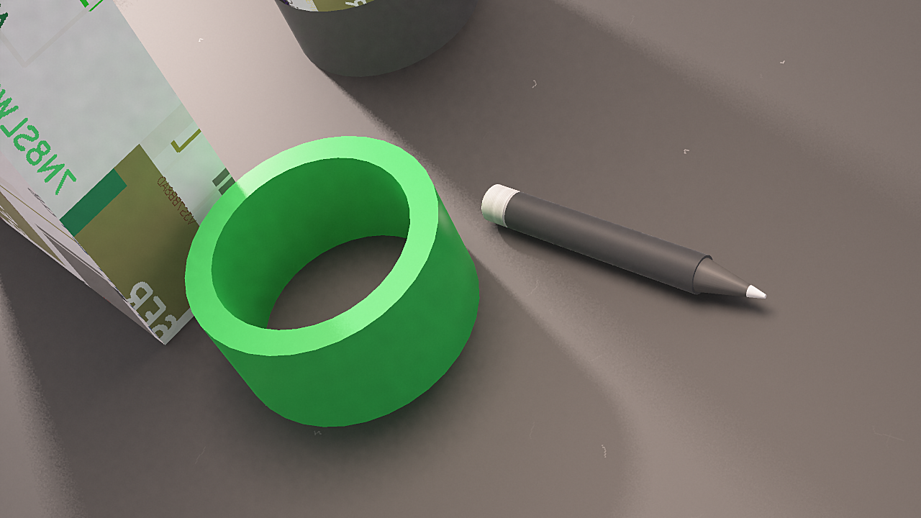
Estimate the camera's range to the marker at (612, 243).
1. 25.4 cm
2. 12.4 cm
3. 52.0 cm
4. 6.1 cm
3. 52.0 cm
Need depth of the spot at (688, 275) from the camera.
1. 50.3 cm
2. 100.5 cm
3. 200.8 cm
1. 50.3 cm
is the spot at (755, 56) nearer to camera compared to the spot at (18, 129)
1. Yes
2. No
2. No
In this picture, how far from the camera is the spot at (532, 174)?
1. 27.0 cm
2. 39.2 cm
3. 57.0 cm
3. 57.0 cm
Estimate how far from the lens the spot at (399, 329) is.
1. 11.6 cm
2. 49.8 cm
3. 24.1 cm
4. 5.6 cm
2. 49.8 cm
